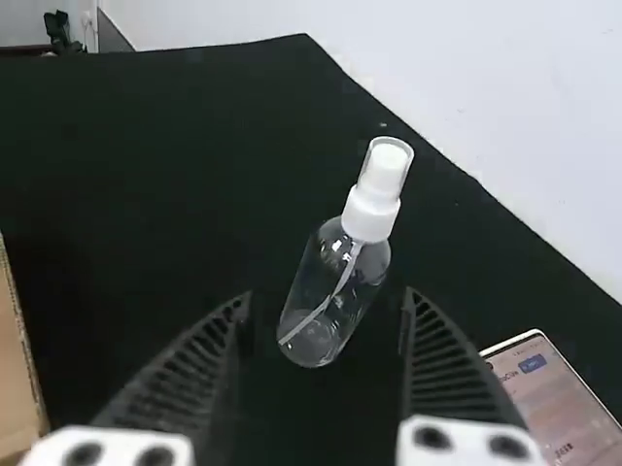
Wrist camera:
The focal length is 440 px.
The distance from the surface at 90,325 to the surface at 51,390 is 0.037 meters.
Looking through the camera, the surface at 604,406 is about 0.276 meters away.
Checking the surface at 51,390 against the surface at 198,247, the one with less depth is the surface at 51,390.
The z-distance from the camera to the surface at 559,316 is 0.324 meters.
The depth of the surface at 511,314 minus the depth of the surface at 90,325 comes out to 0.074 meters.
